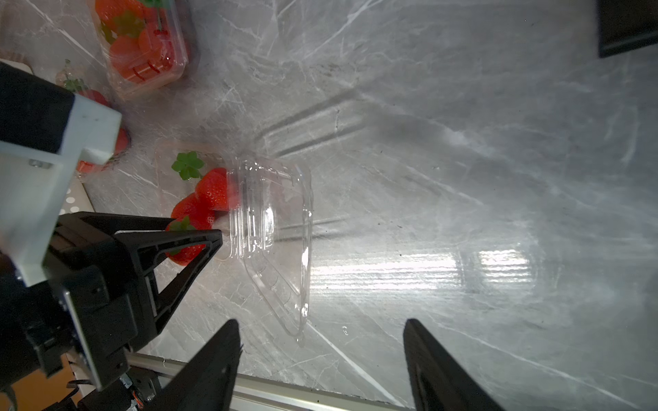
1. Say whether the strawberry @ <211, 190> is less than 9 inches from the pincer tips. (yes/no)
Yes
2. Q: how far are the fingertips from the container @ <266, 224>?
I estimate 5.8 inches.
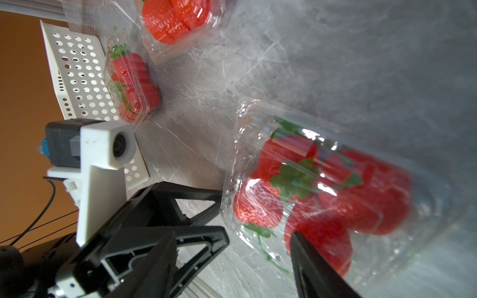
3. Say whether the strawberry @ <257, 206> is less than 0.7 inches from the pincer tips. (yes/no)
No
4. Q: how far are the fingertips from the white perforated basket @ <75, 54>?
I estimate 17.0 inches.
